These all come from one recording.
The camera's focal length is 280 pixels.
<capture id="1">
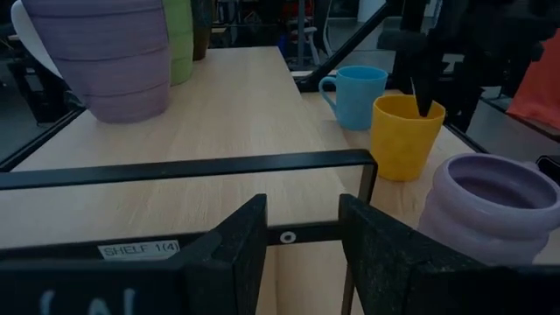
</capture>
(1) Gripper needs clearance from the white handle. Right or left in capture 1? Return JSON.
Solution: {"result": "right"}
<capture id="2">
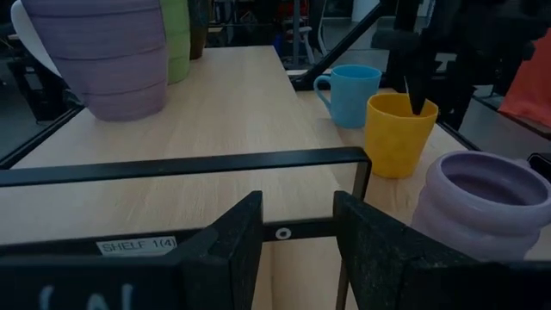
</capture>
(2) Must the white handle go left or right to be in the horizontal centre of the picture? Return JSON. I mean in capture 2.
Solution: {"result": "right"}
